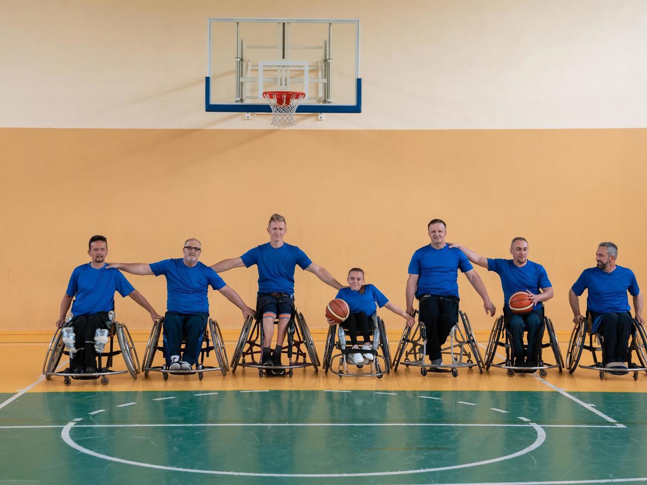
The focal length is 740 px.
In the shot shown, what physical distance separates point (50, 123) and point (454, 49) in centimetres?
495

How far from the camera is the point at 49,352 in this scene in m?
5.86

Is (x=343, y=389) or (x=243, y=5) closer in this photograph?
(x=343, y=389)

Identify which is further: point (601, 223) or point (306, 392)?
point (601, 223)

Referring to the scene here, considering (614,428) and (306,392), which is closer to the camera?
(614,428)

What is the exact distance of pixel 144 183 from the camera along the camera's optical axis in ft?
29.3

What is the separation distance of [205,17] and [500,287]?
4.86 metres

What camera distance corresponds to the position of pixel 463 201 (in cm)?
908

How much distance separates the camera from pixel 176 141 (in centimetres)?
895

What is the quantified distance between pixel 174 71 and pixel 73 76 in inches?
48.1

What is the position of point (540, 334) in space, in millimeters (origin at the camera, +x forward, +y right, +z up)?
(6271, 1816, -769)

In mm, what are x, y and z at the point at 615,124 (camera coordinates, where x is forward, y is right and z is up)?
(9087, 3537, 1424)

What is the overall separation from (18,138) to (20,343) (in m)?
2.47

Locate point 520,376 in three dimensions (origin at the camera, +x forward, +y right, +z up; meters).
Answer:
(6.32, 1.66, -1.13)

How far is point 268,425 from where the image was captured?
454 centimetres

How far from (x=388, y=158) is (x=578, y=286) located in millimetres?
3269

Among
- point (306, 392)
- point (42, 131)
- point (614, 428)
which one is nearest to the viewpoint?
point (614, 428)

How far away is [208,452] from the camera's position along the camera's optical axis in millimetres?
3936

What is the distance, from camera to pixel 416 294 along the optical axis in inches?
257

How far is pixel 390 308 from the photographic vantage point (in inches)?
253

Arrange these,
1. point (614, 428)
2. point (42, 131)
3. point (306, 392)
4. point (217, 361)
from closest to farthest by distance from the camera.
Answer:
1. point (614, 428)
2. point (306, 392)
3. point (217, 361)
4. point (42, 131)

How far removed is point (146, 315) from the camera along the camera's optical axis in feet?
29.5

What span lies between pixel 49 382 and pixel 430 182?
16.6 feet
